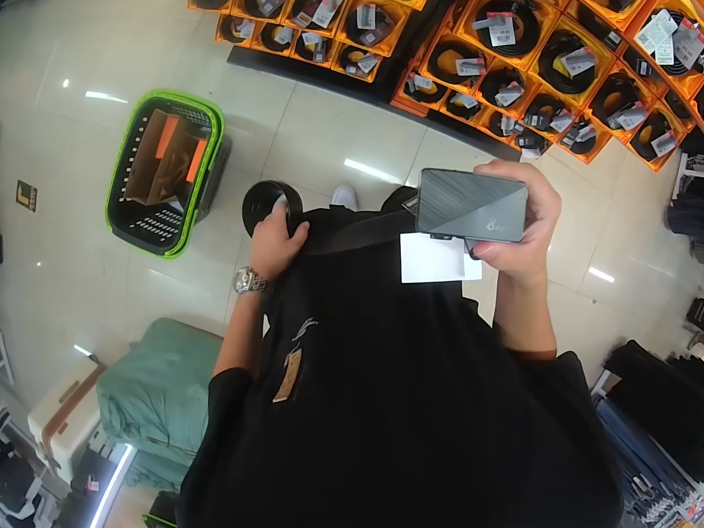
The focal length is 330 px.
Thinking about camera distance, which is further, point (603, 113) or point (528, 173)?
point (603, 113)

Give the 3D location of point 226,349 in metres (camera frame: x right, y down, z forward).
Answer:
(-0.185, 0.123, 0.443)

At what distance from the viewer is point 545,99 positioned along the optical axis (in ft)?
2.33

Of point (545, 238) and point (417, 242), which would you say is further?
point (417, 242)

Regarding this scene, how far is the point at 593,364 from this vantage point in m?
1.81

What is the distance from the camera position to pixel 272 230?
0.50m

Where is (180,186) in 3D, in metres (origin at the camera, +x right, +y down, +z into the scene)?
(-0.621, -0.271, 1.034)

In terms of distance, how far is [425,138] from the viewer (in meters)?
1.39

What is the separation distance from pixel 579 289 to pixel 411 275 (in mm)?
1873

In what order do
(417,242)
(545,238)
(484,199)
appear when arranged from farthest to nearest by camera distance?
(417,242) → (545,238) → (484,199)

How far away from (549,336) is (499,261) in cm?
23.4

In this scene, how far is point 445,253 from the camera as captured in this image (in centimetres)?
27.7

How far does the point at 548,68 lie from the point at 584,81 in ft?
0.28

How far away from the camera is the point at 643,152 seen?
1.653 ft

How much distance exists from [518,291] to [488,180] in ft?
0.50

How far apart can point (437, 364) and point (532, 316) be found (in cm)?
22.0

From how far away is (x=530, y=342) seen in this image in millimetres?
337

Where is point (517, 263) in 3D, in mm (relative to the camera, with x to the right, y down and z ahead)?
(111, 0, 199)

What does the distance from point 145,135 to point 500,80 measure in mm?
1066

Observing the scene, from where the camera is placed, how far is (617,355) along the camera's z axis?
5.747 feet

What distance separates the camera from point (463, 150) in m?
1.38

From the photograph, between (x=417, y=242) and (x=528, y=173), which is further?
(x=417, y=242)

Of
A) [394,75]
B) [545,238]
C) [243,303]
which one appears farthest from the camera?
[394,75]
